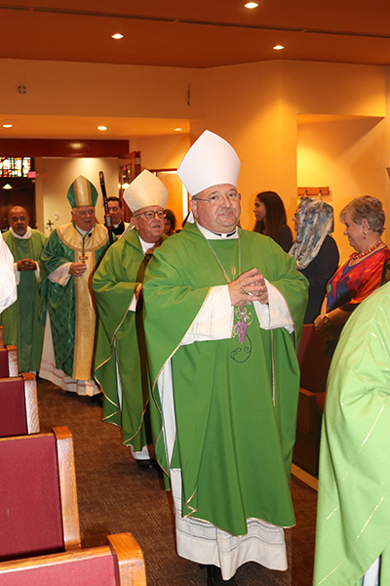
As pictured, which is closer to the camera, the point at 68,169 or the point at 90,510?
the point at 90,510

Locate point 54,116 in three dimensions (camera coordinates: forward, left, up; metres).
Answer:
(8.09, 1.88, 2.35)

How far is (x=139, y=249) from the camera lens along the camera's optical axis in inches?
153

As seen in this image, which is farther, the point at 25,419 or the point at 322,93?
the point at 322,93

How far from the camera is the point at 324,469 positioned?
4.65 ft

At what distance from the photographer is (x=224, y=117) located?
829 centimetres

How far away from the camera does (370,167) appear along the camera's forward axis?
28.1 ft

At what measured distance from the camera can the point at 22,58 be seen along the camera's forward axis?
7766mm

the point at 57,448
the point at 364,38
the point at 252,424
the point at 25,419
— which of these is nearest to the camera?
the point at 57,448

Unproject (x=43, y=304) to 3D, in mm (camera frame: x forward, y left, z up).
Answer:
(6023, 1504, -111)

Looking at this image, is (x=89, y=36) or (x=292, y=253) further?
(x=89, y=36)

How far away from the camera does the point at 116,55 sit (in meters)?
7.70

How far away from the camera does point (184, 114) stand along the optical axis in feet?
27.9

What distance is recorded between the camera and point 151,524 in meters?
3.08

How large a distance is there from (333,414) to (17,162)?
10.1 m

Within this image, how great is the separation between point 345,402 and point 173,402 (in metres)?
1.34

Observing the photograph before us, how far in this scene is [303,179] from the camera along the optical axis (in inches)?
368

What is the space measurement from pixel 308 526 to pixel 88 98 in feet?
21.9

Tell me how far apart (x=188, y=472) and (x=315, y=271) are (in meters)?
2.44

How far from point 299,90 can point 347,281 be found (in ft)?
17.0

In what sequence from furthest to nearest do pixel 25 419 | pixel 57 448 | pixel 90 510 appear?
pixel 90 510 → pixel 25 419 → pixel 57 448

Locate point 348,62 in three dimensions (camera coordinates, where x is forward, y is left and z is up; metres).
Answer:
(8.16, -2.06, 3.10)

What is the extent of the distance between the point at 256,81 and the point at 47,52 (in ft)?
8.85
